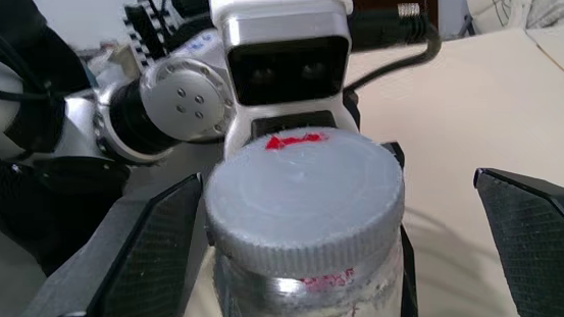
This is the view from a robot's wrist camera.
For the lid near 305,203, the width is 4.3 cm.
